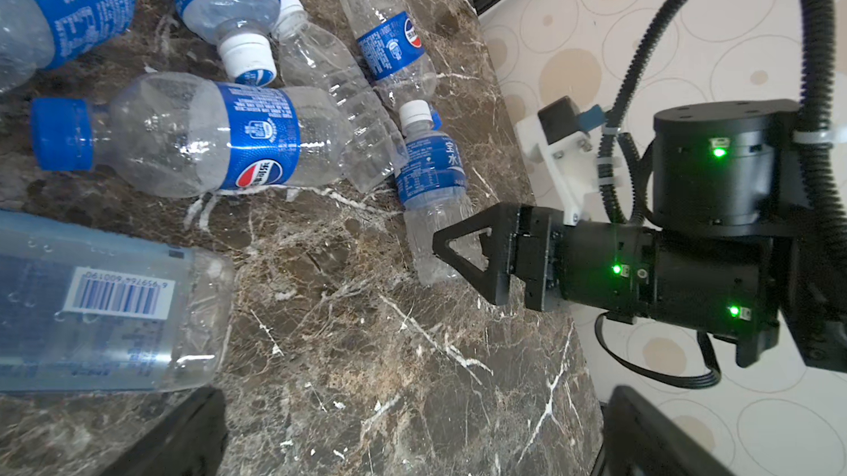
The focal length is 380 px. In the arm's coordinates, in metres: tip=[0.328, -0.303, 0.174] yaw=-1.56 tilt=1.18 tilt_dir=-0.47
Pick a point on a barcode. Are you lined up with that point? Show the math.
Barcode: pixel (120, 294)
Spot straight below the gripper: (164, 415)
Gap right in the image ~ -0.046 m
Gap up in the image ~ 0.037 m
Image right, in the arm's axes = (cos(yaw), sin(yaw)) = (cos(-1.56), sin(-1.56)) = (0.011, -1.000)
Image up, in the arm's axes = (-sin(yaw), cos(yaw)) = (1.000, 0.011)
Move = gap right * image right + gap up * image up = -0.046 * (0.011, -1.000) + 0.037 * (1.000, 0.011) = (0.036, 0.046) m
New position = tip + move = (0.328, -0.303) + (0.036, 0.046) = (0.364, -0.257) m
Distance to move = sqrt(0.036**2 + 0.046**2) = 0.058 m
Lined up (within 0.02 m)? 0.058 >= 0.02, so no
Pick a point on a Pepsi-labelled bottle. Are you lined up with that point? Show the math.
Pepsi-labelled bottle: pixel (202, 142)
Spot straight below the gripper: (164, 415)
Gap right in the image ~ -0.033 m (measured in the arm's xy plane; from this camera angle, the point appears right of the landing spot)
Gap up in the image ~ 0.112 m
Image right, in the arm's axes = (cos(yaw), sin(yaw)) = (cos(-1.56), sin(-1.56)) = (0.011, -1.000)
Image up, in the arm's axes = (-sin(yaw), cos(yaw)) = (1.000, 0.011)
Move = gap right * image right + gap up * image up = -0.033 * (0.011, -1.000) + 0.112 * (1.000, 0.011) = (0.112, 0.034) m
New position = tip + move = (0.328, -0.303) + (0.112, 0.034) = (0.440, -0.269) m
Distance to move = sqrt(0.112**2 + 0.034**2) = 0.117 m
Lined up (within 0.02 m)? 0.117 >= 0.02, so no
